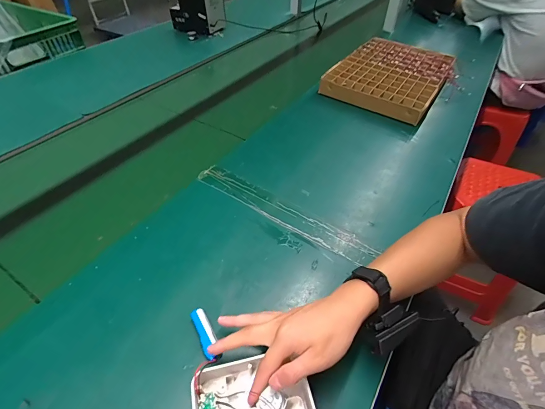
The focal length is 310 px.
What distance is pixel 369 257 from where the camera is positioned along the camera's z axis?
1.679 feet

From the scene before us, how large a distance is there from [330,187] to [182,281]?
1.099 ft

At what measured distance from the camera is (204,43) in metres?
1.185

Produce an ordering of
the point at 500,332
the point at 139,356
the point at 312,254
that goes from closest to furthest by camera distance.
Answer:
the point at 500,332 → the point at 139,356 → the point at 312,254

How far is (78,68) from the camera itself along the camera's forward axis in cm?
106.5

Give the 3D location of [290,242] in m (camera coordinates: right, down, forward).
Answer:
(0.031, 0.066, 0.529)

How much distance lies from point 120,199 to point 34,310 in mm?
226

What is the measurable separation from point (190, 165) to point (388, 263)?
0.435m

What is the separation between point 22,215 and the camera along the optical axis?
2.173 ft

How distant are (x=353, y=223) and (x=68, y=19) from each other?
1262mm

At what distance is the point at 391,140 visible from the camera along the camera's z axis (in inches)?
29.65

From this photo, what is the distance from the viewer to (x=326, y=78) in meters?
0.841

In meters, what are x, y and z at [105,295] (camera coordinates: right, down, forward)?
(-0.243, 0.133, 0.450)

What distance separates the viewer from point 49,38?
1091 millimetres

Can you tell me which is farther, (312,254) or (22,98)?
(22,98)

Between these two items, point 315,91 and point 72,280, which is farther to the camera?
point 315,91

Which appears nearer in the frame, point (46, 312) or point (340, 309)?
point (340, 309)

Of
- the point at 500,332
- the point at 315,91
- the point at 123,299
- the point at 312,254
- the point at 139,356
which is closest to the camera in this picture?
the point at 500,332

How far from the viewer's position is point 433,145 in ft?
2.360

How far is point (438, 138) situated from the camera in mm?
735

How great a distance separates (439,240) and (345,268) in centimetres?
14.5

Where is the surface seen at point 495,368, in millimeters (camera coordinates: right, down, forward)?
(220, 162, 306)

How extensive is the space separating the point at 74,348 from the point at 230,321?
0.206m
